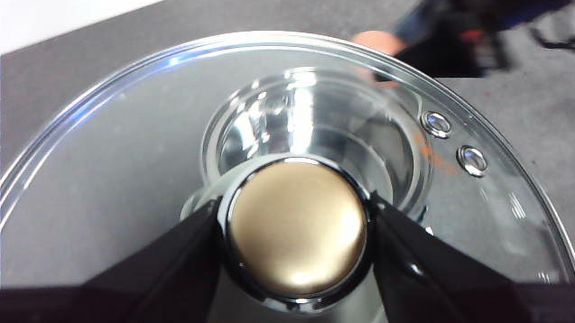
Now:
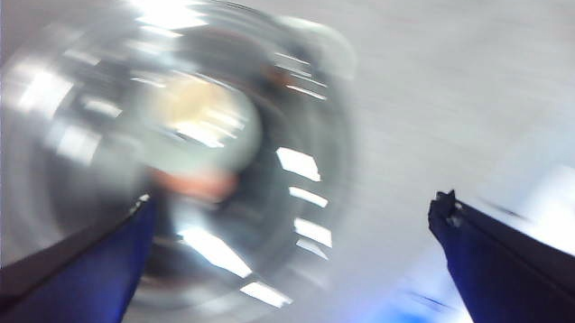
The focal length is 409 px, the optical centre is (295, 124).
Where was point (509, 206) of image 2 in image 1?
out of view
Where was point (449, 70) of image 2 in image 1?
[544, 139]
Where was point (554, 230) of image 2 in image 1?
out of view
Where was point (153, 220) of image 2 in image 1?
moved
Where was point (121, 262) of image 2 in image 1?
on the gripper
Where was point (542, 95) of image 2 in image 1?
out of view
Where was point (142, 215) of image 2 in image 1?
on the gripper
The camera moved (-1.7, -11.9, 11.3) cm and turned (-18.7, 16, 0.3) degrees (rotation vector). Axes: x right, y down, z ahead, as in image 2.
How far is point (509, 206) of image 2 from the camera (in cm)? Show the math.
In image 1: out of view, so can't triangulate
Depth by eye ≈ 49.7 cm
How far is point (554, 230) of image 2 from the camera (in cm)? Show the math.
In image 1: out of view, so can't triangulate
Depth by eye ≈ 49.9 cm
